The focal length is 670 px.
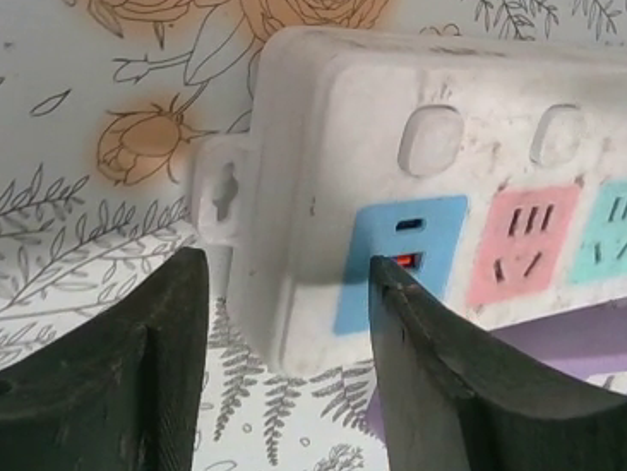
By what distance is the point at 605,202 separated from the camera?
7.64 inches

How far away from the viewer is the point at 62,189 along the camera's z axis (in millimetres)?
141

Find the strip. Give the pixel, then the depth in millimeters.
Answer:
(561, 113), 165 millimeters

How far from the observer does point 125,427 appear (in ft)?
0.260

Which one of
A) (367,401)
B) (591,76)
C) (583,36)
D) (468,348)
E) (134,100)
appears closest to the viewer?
(468,348)

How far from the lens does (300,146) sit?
0.136 meters

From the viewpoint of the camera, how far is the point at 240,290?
0.167 metres

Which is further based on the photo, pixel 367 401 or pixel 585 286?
pixel 367 401

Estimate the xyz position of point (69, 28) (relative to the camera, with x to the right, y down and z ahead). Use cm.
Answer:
(-4.8, -4.0, 12.6)

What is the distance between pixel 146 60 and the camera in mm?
137

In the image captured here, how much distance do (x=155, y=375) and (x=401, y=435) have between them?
0.038 meters

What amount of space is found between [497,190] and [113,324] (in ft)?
0.338

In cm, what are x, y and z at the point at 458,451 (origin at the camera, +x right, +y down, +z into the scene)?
(1.4, 2.1, 6.8)

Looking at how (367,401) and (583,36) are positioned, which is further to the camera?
(367,401)

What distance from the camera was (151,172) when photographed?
0.150 m

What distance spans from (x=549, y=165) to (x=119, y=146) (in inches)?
4.18

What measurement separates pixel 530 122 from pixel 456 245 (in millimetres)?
35

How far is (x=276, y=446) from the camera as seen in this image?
216 mm
